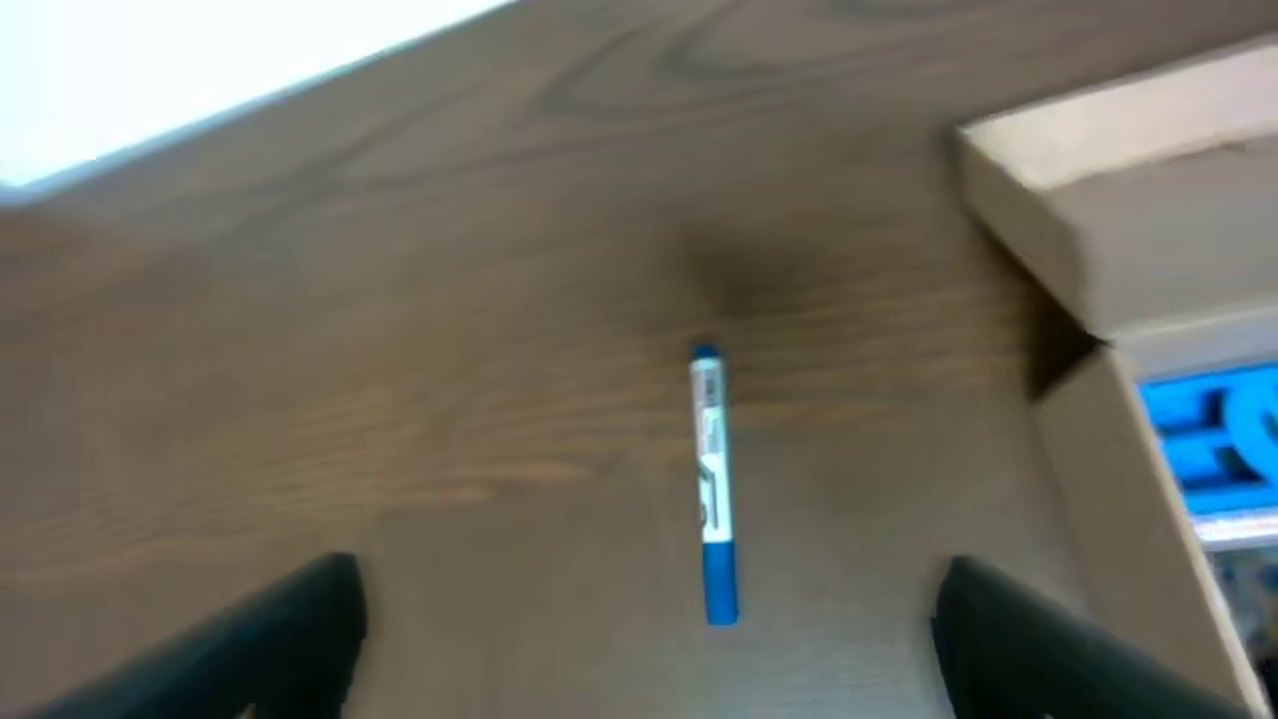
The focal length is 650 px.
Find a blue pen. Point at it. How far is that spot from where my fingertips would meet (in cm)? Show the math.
Where the fingertips would meet: at (637, 590), depth ≈ 9.5 cm
Blue pen: at (711, 490), depth ≈ 32.1 cm
Ahead = object depth - fingertip depth = 32.1 - 9.5 = 22.6 cm
Right of the fingertips ≈ 3.4 cm
Down from the fingertips ≈ 3.0 cm
Total distance = sqrt(ahead^2 + right^2 + down^2) = sqrt(22.6^2 + 3.4^2 + 3.0^2) = 23.1 cm
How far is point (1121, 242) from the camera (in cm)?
25.3
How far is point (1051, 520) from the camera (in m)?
0.29
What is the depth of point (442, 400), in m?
0.40
